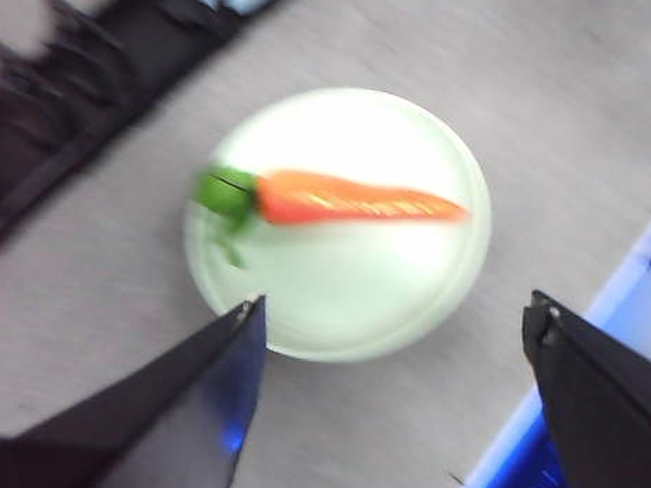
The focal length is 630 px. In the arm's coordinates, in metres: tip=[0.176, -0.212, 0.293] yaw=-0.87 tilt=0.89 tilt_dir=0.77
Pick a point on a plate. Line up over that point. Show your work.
Plate: pixel (346, 299)
Going straight down, the gripper lands at: (441, 472)
Offset right in the picture ≈ -0.058 m
Offset up in the picture ≈ 0.105 m
Picture right, in the arm's axes = (cos(yaw), sin(yaw)) = (cos(-0.87), sin(-0.87)) = (0.645, -0.764)
Picture up, in the arm's axes = (-sin(yaw), cos(yaw)) = (0.764, 0.645)
Move = offset right × picture right + offset up × picture up = -0.058 × (0.645, -0.764) + 0.105 × (0.764, 0.645) = (0.043, 0.112) m
Goal = tip + move = (0.176, -0.212) + (0.043, 0.112) = (0.219, -0.100) m
Length of the move = √(0.043² + 0.112²) = 0.120 m
Lined up before moving (within 0.02 m)? 0.120 ≥ 0.02, so no
